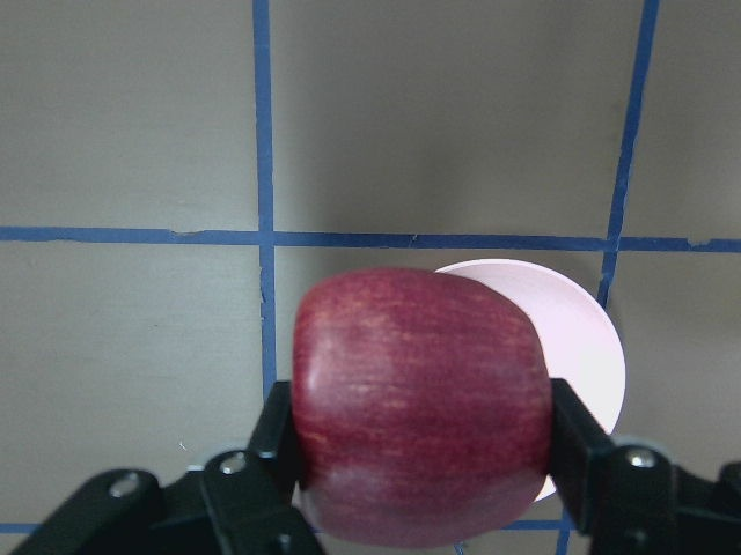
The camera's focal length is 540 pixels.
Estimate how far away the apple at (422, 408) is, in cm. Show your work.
Actual span ≈ 6.4 cm
Edge pixels: (293, 408), (550, 408)
Apparent span = 550 - 293 = 257 px
Distance from the camera = focal length × actual span / apparent span = 540 × 6.4 / 257 = 13.4 cm
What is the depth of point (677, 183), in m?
0.372
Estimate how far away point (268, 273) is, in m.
0.378
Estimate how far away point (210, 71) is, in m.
0.339
